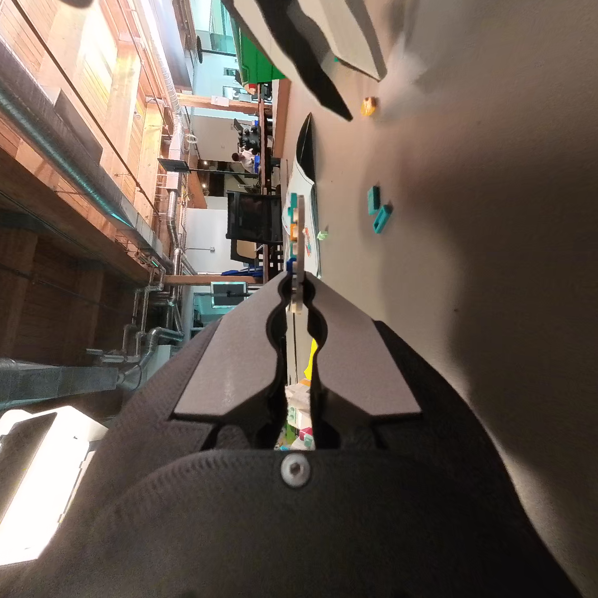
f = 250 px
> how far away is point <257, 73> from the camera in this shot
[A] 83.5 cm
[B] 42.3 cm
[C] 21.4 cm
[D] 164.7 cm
B
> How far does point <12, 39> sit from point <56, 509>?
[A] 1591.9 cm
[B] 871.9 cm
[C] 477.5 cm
C
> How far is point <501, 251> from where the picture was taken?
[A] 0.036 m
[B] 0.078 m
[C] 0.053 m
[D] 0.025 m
B
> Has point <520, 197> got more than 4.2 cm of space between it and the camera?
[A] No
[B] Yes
B
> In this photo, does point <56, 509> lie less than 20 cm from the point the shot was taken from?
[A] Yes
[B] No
B
